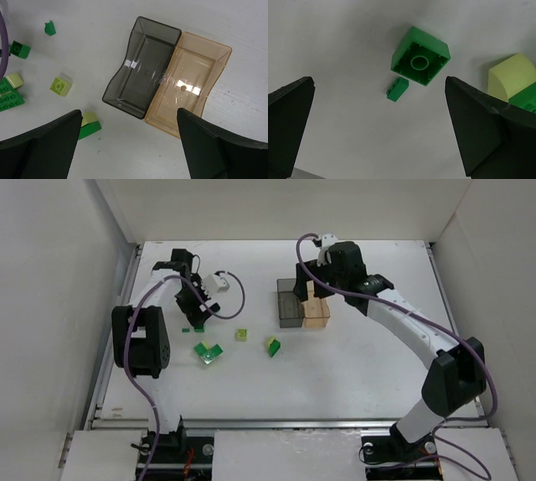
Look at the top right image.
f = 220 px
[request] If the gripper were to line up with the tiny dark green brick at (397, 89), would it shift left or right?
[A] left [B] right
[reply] B
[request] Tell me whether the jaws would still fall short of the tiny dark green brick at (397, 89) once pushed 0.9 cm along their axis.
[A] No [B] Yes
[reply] B
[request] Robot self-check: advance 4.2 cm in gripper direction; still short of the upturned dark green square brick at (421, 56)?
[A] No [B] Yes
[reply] A
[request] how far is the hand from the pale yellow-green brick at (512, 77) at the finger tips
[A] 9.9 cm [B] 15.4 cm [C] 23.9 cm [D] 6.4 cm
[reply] A
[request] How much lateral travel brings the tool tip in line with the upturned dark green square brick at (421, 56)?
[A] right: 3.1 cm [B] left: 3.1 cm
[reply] A
